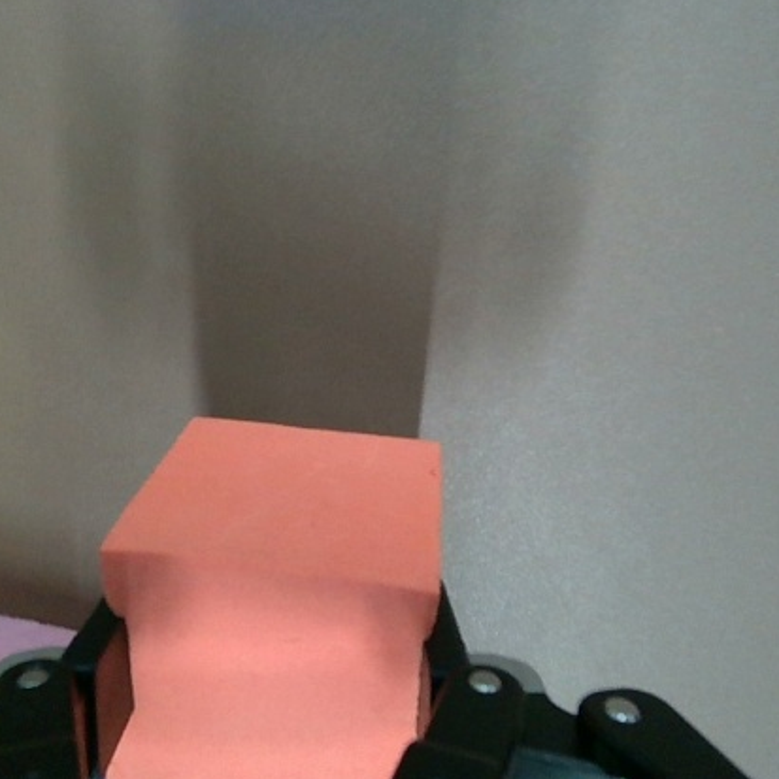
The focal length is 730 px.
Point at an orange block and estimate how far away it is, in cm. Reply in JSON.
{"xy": [270, 564], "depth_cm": 12.7}
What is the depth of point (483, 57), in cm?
19.3
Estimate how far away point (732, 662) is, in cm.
22.4
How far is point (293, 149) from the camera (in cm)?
20.7
